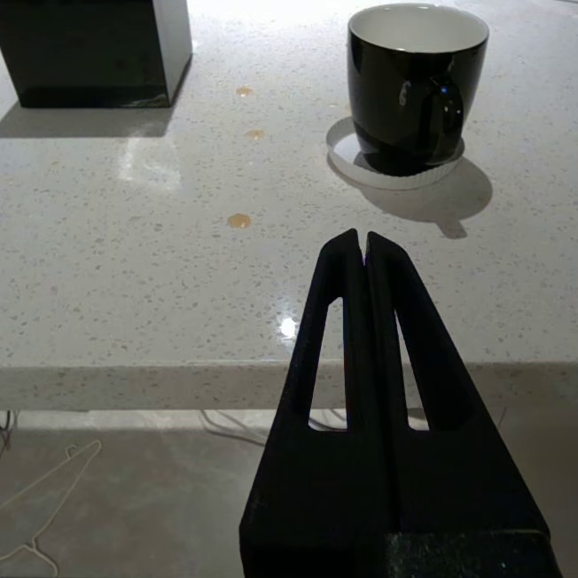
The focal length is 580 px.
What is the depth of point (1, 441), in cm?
122.0
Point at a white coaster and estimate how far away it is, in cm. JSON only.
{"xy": [341, 140], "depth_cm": 43.6}
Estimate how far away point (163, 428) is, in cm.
123.6
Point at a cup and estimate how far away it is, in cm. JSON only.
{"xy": [424, 91], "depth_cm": 35.1}
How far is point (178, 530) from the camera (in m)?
1.09
